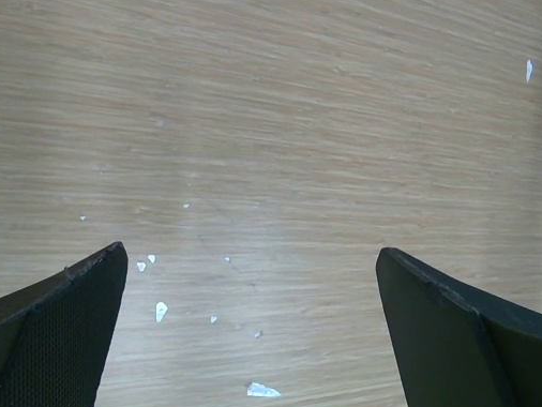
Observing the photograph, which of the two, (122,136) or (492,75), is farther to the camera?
(492,75)

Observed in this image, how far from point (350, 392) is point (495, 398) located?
0.388m

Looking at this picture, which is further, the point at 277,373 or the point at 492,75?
the point at 492,75

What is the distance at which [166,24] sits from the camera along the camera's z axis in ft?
1.136

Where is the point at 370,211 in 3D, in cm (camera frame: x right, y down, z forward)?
(10.2, 0.8, 43.7)

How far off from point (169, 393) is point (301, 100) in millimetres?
287

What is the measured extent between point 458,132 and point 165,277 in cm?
36.7

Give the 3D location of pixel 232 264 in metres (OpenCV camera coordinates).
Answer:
(-0.034, 0.054, 0.374)

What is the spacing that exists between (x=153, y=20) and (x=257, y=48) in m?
0.094

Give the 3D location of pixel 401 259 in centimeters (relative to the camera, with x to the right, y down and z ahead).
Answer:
(3.9, 1.7, 12.8)

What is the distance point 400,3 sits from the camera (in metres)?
0.451

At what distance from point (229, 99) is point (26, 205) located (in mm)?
184

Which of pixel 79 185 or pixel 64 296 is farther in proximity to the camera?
pixel 79 185

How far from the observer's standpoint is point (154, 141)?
344 millimetres

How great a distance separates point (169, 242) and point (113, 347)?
9.4 centimetres

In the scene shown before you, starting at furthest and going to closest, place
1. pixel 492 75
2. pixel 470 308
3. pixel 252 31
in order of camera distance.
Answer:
pixel 492 75 > pixel 252 31 > pixel 470 308

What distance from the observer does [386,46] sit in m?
0.444

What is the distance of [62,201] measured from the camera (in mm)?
315

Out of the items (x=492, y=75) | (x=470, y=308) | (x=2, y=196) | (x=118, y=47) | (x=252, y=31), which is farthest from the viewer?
(x=492, y=75)

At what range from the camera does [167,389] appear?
351 millimetres

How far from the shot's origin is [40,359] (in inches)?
3.46

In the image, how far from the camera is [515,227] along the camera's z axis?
0.535 m

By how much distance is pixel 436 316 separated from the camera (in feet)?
0.334
